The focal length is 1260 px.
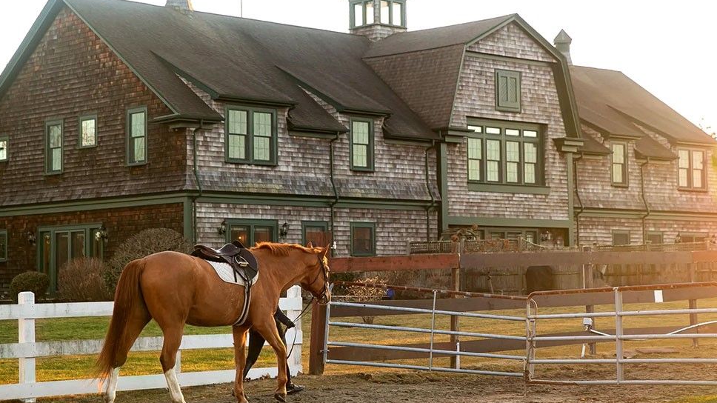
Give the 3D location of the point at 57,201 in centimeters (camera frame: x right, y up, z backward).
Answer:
(-886, -1, -3712)

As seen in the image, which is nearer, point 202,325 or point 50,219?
point 202,325

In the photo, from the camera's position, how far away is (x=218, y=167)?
34250 mm

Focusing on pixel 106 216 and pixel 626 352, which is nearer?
pixel 626 352

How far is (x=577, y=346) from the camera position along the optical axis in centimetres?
2317

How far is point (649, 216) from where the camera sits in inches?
1885

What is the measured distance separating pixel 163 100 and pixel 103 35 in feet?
11.2

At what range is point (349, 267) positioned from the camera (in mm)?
19059

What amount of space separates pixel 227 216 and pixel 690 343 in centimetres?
1476

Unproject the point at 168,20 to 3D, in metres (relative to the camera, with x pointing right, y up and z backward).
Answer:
(-5.98, 5.70, -39.63)

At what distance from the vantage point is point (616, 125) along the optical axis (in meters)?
47.6

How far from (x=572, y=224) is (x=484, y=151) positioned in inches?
194

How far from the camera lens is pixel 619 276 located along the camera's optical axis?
39262mm

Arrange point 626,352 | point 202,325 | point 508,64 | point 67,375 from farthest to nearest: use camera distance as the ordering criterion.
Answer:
point 508,64 → point 626,352 → point 67,375 → point 202,325

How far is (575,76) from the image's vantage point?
5301 cm

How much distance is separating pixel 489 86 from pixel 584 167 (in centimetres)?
601

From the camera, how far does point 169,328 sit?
1303 centimetres

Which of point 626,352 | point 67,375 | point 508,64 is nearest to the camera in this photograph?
point 67,375

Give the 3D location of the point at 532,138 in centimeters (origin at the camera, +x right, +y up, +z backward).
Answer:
(602, 218, -4324)

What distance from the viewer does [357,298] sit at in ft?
82.0

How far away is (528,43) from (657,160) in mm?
8756

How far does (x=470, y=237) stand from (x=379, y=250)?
9.92 feet

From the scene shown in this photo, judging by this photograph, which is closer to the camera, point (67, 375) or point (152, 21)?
point (67, 375)
